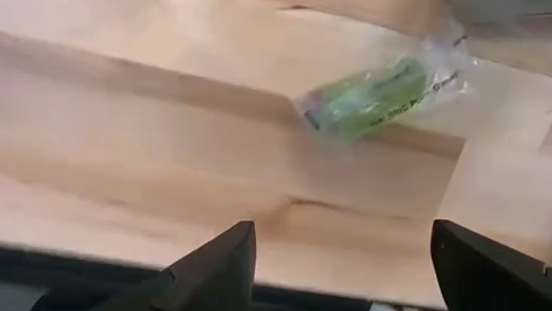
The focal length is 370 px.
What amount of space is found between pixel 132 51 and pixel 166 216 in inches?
2.92

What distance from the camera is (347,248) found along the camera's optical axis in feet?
0.608

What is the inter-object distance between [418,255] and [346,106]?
0.090 metres

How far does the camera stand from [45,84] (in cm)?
16.0

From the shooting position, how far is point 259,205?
0.582 ft

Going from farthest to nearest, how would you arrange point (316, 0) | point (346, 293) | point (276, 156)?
point (346, 293)
point (276, 156)
point (316, 0)

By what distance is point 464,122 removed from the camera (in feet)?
0.535

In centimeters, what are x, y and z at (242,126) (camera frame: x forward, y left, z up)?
(16.5, 1.4, 1.2)

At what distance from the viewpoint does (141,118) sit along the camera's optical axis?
164 mm

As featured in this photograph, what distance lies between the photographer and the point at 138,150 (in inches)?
6.65

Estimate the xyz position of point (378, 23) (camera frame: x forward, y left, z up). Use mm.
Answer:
(150, -42, 54)

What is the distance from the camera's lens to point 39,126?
0.165 metres

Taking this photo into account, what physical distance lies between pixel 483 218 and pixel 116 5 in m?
0.191

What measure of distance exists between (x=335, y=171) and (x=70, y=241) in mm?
130

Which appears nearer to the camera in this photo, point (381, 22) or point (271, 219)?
point (381, 22)

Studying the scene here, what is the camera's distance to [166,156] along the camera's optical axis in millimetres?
170

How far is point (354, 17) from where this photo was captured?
0.149 m

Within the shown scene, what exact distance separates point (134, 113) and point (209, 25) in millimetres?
48

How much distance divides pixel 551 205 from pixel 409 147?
8.7 centimetres

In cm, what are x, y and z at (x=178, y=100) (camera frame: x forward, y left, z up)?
(16.1, 4.0, 2.3)

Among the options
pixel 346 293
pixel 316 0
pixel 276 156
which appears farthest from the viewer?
pixel 346 293

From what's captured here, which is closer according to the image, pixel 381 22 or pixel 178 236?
pixel 381 22

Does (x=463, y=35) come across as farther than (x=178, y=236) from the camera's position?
No
